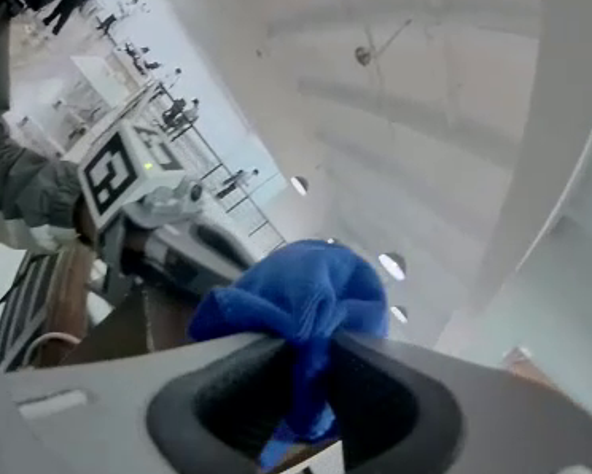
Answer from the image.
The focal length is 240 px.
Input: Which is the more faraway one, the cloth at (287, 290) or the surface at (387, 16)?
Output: the surface at (387, 16)
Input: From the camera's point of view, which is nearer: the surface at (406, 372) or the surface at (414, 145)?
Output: the surface at (406, 372)
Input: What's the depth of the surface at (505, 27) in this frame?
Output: about 99.3 centimetres
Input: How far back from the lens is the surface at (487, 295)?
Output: about 145.3 centimetres
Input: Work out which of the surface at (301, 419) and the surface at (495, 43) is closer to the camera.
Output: the surface at (301, 419)
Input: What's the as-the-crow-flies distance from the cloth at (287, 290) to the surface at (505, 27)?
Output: about 234.2 centimetres
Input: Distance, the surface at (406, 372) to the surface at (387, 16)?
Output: about 292.4 centimetres
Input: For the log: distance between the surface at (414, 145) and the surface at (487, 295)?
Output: about 210.5 centimetres
